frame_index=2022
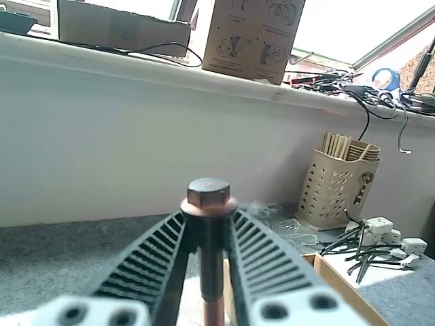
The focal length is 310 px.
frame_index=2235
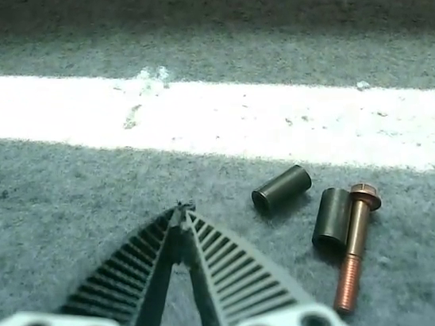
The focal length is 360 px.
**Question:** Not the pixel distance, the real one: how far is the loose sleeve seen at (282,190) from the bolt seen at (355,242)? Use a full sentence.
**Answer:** The Euclidean distance from the loose sleeve seen at (282,190) to the bolt seen at (355,242) measures 48 mm.

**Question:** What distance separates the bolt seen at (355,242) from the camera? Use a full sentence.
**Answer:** The bolt seen at (355,242) lies at roughly 200 mm from the camera.

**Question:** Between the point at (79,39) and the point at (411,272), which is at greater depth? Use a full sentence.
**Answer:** In this photo, of the point at (79,39) and the point at (411,272), the more distant one is the point at (79,39).

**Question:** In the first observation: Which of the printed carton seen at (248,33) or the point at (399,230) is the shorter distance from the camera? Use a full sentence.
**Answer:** Looking at the printed carton seen at (248,33) and the point at (399,230), the camera sits closer to the printed carton seen at (248,33).

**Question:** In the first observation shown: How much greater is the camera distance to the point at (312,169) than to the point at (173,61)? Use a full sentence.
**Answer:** The extra depth of the point at (312,169) over the point at (173,61) is 140 mm.

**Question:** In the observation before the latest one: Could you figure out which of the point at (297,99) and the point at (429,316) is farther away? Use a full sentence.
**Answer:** Between the point at (429,316) and the point at (297,99), the one that lies farther from the camera is the point at (297,99).

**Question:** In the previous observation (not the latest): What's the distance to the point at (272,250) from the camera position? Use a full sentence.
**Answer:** By my estimate, the point at (272,250) is 92 mm from the camera.

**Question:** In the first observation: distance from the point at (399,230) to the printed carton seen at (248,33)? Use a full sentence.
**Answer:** The distance of the point at (399,230) from the printed carton seen at (248,33) is about 829 mm.

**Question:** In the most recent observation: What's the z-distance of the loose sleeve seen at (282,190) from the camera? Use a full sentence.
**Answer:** The depth of the loose sleeve seen at (282,190) is 215 mm.

